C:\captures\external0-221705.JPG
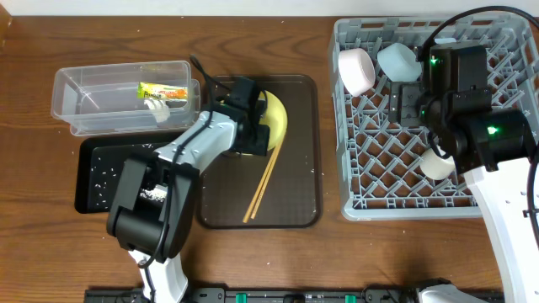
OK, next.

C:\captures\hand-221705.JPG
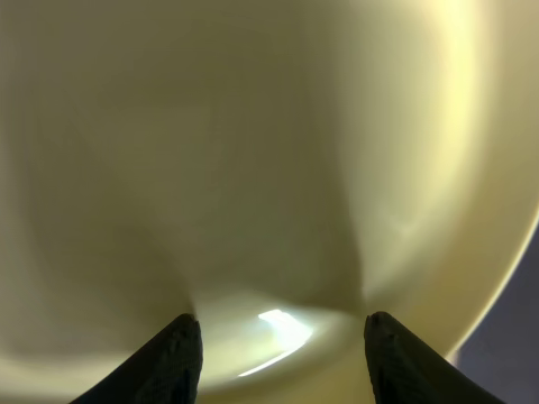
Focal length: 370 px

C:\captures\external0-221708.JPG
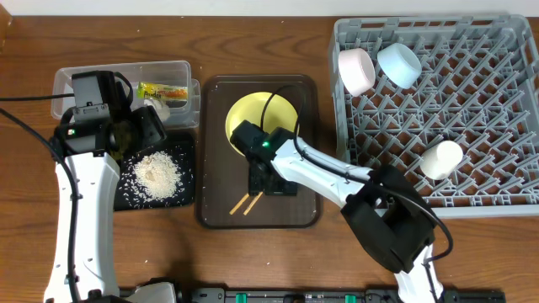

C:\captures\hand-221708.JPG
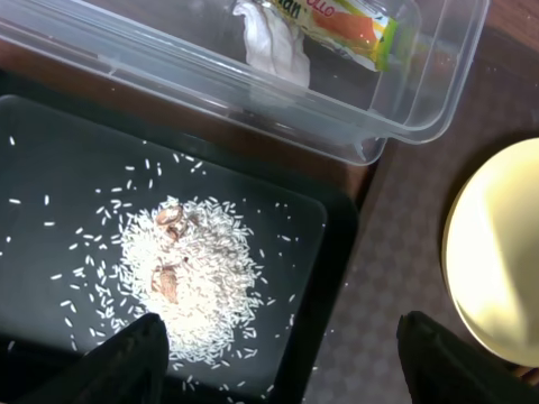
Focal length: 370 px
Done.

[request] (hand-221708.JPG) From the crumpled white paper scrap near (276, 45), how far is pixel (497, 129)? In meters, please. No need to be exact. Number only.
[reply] 0.20
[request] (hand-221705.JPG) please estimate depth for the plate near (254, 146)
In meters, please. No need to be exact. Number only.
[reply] 0.09
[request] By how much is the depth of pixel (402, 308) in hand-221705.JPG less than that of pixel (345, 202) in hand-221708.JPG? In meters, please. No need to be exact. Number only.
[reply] 0.15
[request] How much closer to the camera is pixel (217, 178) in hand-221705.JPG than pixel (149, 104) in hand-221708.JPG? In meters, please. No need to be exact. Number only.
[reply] 0.17
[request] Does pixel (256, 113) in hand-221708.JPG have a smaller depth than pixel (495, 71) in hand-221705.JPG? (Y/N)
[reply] N
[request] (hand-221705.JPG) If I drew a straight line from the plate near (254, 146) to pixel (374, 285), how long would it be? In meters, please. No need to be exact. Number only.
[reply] 0.05
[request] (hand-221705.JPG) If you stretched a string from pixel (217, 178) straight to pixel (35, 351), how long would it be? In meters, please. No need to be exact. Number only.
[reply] 0.06
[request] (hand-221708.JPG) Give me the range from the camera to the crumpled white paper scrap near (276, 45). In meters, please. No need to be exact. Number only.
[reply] 0.24
